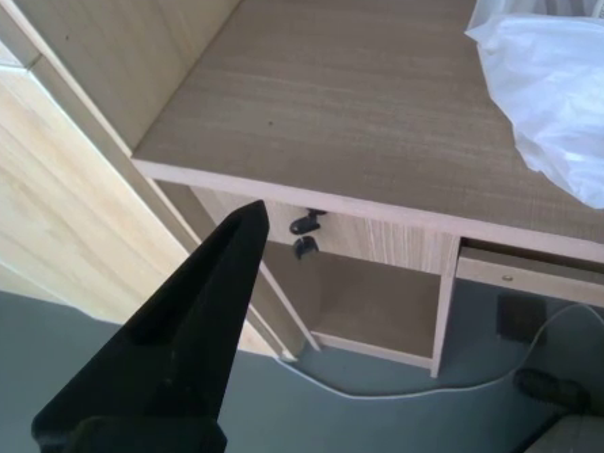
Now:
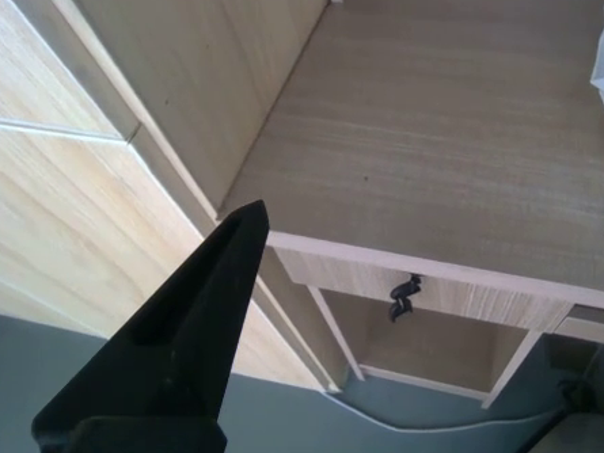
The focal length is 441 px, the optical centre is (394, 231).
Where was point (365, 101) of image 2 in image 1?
[281, 58]
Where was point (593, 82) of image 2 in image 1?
[467, 32]
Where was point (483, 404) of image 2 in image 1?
[432, 372]
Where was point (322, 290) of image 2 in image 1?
hidden
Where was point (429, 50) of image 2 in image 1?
[347, 16]
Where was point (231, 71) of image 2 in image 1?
[144, 22]
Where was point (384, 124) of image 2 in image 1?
[295, 78]
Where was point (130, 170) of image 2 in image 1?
[38, 100]
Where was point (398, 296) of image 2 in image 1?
[298, 232]
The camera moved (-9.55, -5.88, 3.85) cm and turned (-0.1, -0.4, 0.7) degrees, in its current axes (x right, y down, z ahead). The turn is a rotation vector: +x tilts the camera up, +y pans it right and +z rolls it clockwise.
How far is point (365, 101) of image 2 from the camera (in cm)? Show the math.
In image 1: (281, 58)
Lens distortion: small
Corrected for the turn = (281, 58) rotated by (0.1, 0.4, -0.7) degrees = (282, 59)
Parallax in x = 282 - 365 = -83 px
Pixels from centre = 282 - 394 = -112 px
Depth = (focal length * move right - pixels from centre * move ahead) / parallax = (441 * (-9.55) - (-112) * 3.85) / (-83) = (-4211.55 - (-431.2)) / (-83) = -3780.35 / (-83) = 45.5 cm
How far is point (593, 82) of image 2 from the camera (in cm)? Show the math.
In image 1: (467, 32)
Lens distortion: small
Corrected for the turn = (467, 32) rotated by (0.1, 0.4, -0.7) degrees = (468, 30)
Parallax in x = 468 - 593 = -125 px
Pixels from centre = 468 - 394 = 74 px
Depth = (focal length * move right - pixels from centre * move ahead) / parallax = (441 * (-9.55) - 74 * 3.85) / (-125) = (-4211.55 - 284.9) / (-125) = -4496.45 / (-125) = 36.0 cm
